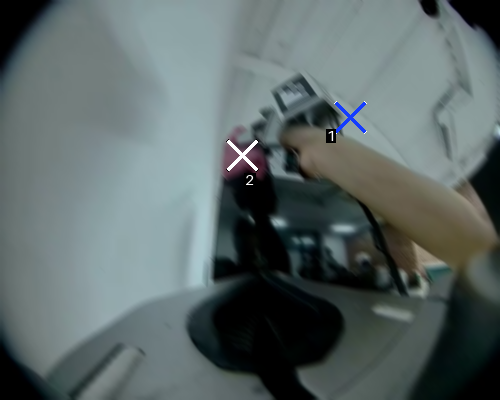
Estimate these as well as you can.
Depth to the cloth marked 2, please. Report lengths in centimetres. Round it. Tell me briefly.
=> Roughly 24 cm from the viewpoint.
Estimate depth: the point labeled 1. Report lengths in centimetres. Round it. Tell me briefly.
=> Around 110 cm.
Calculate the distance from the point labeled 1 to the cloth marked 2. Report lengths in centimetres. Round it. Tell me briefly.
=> Just about 167 cm.
